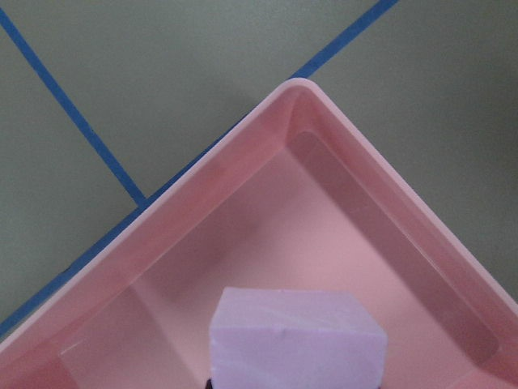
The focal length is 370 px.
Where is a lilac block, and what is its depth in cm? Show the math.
Pixel: (278, 339)
Edges: (210, 338), (386, 338)
Size in pixels = 386 - 210 = 176 px
Actual size ~ 4.9 cm
Depth = focal length * actual size / size in pixels = 370 * 4.9 / 176 = 10.3 cm
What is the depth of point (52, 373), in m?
0.326
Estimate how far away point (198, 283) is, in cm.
31.2
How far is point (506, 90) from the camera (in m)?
0.272
